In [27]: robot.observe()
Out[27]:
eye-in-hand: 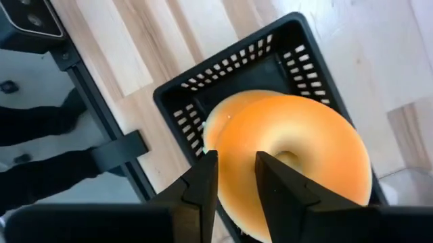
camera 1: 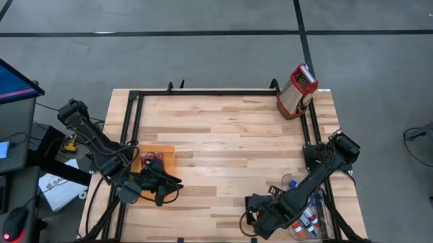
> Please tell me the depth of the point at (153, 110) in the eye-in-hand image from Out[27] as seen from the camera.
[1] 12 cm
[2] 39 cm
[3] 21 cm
3
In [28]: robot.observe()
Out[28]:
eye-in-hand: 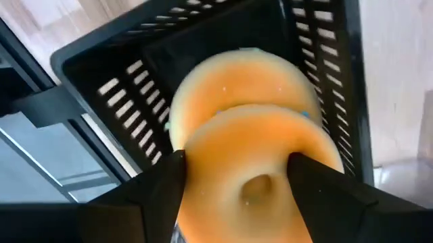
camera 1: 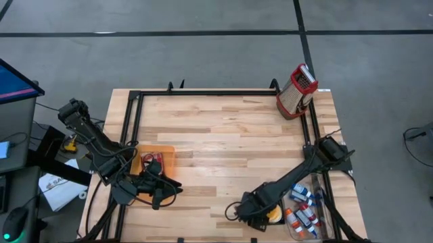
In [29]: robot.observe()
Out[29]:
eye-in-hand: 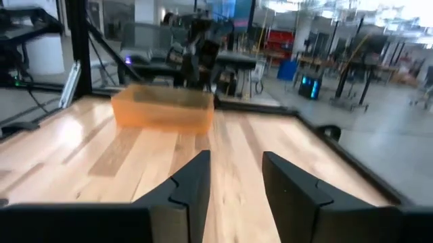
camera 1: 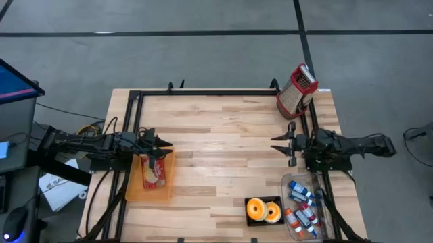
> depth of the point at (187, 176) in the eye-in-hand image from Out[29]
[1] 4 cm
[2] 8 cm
2
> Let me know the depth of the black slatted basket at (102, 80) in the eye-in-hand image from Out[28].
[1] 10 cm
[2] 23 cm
1
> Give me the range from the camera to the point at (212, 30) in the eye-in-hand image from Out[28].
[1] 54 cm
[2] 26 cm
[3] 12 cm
3
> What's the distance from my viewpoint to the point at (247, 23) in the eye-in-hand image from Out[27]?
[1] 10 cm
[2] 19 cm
2
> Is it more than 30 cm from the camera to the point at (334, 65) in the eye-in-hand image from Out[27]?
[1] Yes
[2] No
2
